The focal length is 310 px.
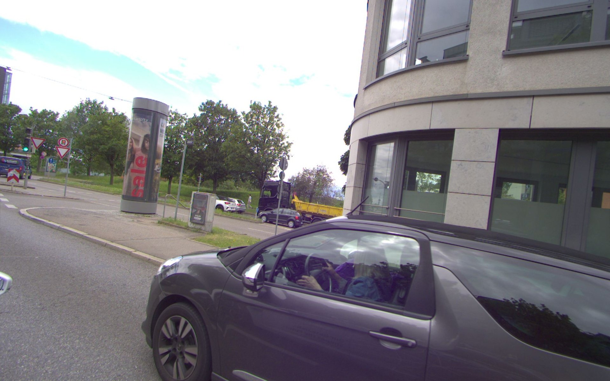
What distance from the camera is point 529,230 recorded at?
467 cm

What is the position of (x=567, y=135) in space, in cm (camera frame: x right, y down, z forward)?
(374, -88, 449)

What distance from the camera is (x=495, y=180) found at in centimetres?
489

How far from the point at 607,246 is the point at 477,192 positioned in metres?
1.71

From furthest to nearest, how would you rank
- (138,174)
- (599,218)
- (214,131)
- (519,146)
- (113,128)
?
(113,128)
(214,131)
(138,174)
(519,146)
(599,218)

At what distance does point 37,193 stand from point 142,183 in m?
11.2

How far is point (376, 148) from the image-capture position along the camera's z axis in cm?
692

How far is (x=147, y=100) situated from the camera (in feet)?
43.9

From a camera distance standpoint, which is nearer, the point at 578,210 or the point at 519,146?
the point at 578,210

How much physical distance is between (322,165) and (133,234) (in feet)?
110

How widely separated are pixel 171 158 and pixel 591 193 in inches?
1468

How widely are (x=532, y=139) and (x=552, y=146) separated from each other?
1900 mm

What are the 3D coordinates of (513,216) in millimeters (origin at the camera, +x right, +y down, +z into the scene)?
(3161, 249, 4784)

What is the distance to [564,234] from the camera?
4436 millimetres

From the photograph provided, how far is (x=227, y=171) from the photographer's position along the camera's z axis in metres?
41.1

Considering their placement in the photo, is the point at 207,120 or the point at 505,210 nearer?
the point at 505,210

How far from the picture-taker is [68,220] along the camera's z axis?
353 inches

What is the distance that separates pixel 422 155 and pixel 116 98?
38227 millimetres

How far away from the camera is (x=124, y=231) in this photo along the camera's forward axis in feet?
27.5

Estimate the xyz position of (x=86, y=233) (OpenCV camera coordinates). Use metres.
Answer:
(-5.14, 0.78, 7.34)

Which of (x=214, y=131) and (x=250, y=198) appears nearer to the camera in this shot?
(x=214, y=131)

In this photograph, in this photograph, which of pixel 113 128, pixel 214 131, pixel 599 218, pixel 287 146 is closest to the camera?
pixel 599 218

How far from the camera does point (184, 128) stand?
37.7 metres
